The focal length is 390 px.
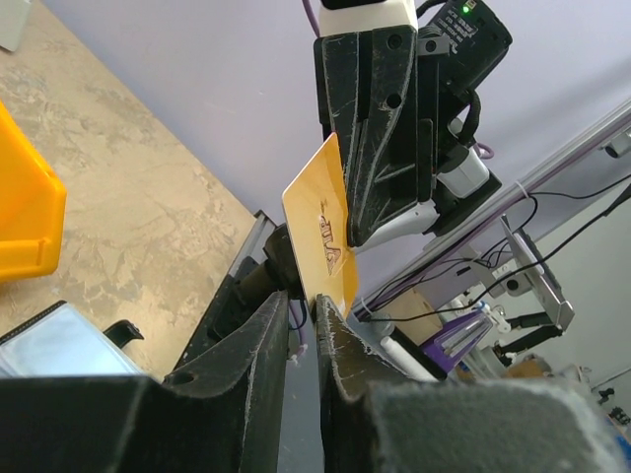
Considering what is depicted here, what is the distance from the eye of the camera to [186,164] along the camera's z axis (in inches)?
26.41

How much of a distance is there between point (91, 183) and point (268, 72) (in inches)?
14.73

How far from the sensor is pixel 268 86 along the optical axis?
68.7cm

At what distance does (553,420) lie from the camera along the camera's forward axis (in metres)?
0.03

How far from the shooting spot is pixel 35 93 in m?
0.47

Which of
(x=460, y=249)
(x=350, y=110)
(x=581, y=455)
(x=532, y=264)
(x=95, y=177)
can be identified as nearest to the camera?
(x=581, y=455)

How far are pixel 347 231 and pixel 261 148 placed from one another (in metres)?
0.59

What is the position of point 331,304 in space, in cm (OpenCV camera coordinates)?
(0.3, 2.2, 13.1)

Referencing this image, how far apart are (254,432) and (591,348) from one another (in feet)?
9.93

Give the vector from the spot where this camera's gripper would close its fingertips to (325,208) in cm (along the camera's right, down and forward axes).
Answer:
(1.0, -3.7, 0.1)

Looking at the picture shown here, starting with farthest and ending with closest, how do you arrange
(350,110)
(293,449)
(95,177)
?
(95,177) > (293,449) > (350,110)

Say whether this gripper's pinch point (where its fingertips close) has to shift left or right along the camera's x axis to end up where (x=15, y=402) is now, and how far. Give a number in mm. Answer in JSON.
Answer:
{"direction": "left", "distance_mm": 17}

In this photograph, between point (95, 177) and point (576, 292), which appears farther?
point (576, 292)

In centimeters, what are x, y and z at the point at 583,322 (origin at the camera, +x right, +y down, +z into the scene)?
(163.0, 51.8, 237.1)

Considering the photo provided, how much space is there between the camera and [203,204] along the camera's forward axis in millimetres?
625

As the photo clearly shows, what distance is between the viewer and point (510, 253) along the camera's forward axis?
0.85m

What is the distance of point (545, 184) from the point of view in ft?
2.36

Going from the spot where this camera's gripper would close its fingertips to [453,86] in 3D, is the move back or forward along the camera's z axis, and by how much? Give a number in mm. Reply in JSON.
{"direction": "forward", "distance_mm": 136}

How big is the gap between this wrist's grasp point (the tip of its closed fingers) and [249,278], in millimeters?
369

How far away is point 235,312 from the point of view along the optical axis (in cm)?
48.5

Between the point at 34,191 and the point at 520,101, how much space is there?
72.5 centimetres

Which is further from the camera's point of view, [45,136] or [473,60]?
[45,136]

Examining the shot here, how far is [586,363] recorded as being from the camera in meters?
2.50

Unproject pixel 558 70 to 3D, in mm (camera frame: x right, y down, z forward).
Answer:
(409, -293, 657)

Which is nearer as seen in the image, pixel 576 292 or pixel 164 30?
pixel 164 30

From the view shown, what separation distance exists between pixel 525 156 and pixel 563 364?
236.7 cm

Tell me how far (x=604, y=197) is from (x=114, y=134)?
0.93 meters
